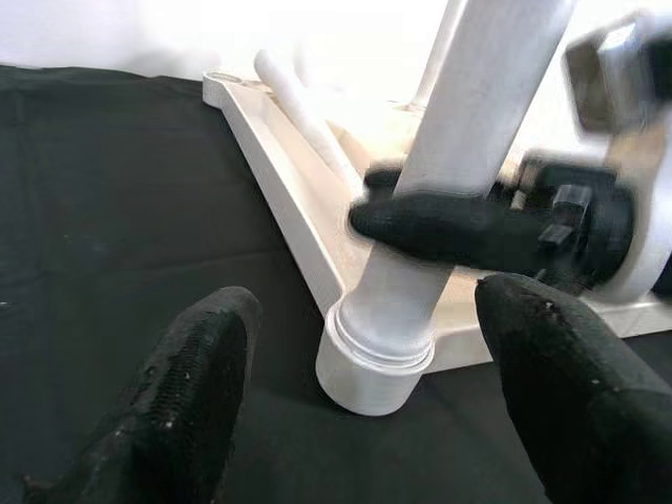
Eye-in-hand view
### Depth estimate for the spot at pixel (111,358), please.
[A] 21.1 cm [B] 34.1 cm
[A] 21.1 cm

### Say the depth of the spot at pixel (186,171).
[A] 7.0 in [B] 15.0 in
[B] 15.0 in

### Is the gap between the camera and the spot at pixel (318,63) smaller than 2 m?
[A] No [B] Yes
[B] Yes

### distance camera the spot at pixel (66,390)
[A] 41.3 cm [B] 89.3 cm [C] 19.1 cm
[C] 19.1 cm

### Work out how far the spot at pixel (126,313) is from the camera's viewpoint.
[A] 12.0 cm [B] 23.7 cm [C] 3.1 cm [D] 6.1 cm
[B] 23.7 cm

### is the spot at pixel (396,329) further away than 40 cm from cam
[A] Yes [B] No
[B] No

